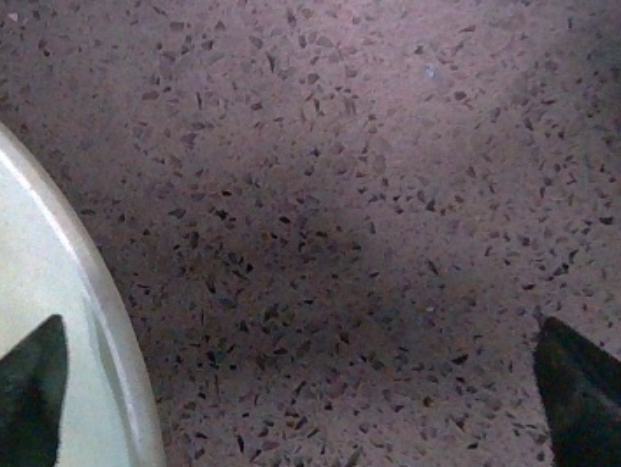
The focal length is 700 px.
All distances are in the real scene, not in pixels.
The estimated distance from the spot at 546,244 to the spot at 467,136 is twenty-six millimetres.
The estimated distance from the spot at 125,60 to the spot at 535,288 is ninety-four millimetres.
The estimated distance from the spot at 106,213 to the spot at 441,129 is seventy millimetres.
The estimated depth of the spot at 546,244 from the camera is one hundred forty-five millimetres.
